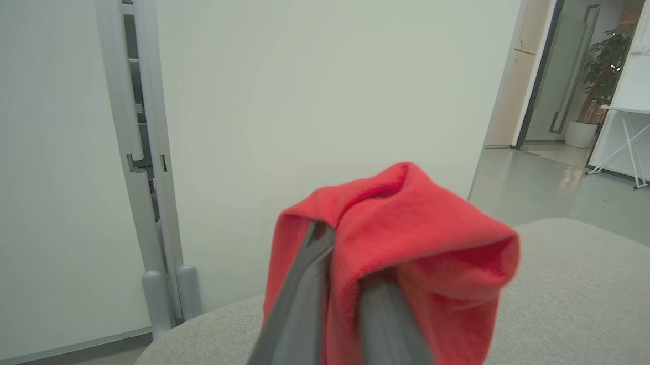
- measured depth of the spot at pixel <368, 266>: 74 millimeters.
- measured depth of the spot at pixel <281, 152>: 634 millimeters.
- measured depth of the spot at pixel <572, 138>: 3881 millimeters.
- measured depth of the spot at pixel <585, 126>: 3717 millimeters.
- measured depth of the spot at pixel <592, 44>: 3511 millimeters.
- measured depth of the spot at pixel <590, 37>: 3450 millimeters.
